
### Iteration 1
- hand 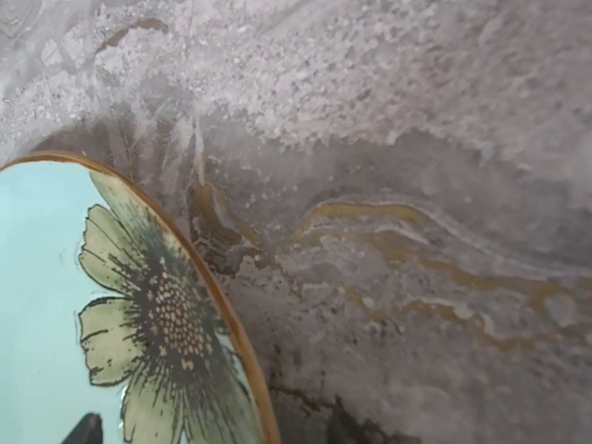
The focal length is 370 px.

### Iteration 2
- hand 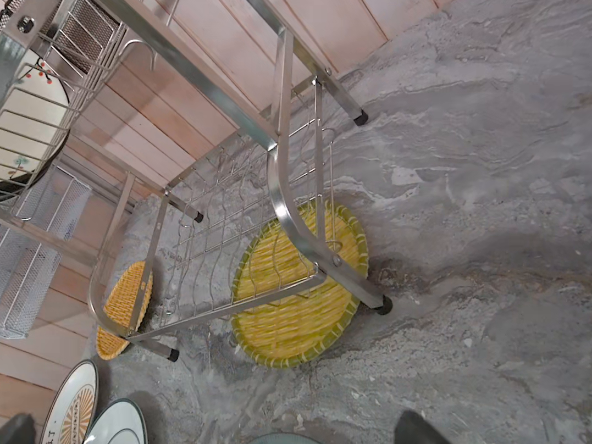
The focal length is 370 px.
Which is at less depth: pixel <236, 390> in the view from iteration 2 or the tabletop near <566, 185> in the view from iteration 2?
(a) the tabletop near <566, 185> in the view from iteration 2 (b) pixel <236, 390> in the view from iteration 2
(a)
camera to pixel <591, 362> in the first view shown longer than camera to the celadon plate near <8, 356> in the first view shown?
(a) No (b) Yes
(a)
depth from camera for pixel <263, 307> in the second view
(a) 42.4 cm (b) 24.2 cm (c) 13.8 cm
(a)
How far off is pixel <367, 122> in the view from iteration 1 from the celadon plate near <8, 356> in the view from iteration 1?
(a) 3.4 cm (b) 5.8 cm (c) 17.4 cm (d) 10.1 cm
(c)
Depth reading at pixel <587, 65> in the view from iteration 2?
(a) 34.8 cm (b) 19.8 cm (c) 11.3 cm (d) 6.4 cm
(a)
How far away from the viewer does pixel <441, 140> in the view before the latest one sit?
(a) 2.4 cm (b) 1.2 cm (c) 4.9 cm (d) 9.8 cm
(d)
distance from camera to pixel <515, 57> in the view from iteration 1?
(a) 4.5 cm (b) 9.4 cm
(b)
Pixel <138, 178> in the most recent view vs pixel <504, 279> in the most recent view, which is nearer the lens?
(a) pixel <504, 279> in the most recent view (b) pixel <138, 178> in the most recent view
(a)
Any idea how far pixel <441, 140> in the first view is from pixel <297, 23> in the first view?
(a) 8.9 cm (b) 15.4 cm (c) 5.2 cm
(c)
